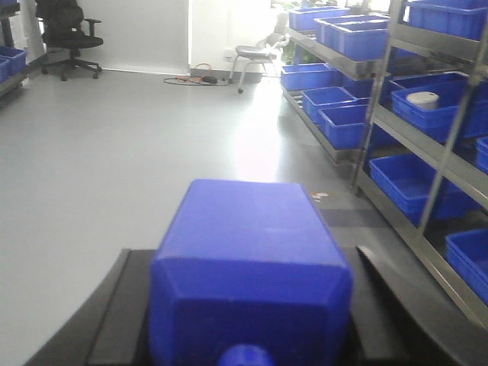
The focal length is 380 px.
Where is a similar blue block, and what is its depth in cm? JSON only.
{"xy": [252, 274], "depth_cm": 7.1}
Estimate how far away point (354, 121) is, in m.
2.551
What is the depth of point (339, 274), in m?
0.071
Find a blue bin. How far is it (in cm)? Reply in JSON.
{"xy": [404, 177], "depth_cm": 206.7}
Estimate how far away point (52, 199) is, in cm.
204.4
